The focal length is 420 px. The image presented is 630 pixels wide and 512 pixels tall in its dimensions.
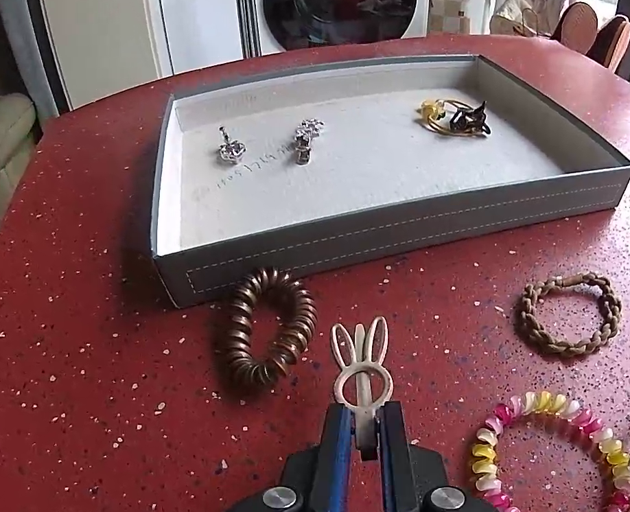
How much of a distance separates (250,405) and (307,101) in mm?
277

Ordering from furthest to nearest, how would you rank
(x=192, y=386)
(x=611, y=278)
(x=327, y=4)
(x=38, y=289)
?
(x=327, y=4), (x=38, y=289), (x=611, y=278), (x=192, y=386)

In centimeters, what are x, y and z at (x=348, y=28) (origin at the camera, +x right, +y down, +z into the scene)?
(8.7, -75.0, 124.6)

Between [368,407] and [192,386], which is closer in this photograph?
[368,407]

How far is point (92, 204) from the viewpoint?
0.951ft

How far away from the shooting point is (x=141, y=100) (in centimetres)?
43.1

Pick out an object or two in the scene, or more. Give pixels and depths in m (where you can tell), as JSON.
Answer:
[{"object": "pink-and-yellow bead bracelet", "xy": [547, 455]}, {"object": "grey jewelry tray", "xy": [381, 243], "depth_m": 0.207}, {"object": "cream rabbit-ear hair clip", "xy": [359, 366], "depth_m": 0.136}, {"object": "brown coil hair tie", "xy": [263, 332]}, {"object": "braided tan bracelet", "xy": [567, 313]}]

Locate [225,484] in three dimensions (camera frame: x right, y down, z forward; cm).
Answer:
(-3.6, 8.4, 14.1)

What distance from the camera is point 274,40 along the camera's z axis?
1.229m

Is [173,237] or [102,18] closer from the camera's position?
[173,237]

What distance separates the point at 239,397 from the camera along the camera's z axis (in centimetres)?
16.8

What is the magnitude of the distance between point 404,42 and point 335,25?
86.1 cm

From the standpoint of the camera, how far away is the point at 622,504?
10.6cm

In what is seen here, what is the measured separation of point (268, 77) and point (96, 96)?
2.806 feet

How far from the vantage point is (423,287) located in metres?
0.201

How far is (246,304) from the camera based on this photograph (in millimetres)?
181

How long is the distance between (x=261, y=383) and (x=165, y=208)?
0.122 m

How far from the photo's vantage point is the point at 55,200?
30.5cm
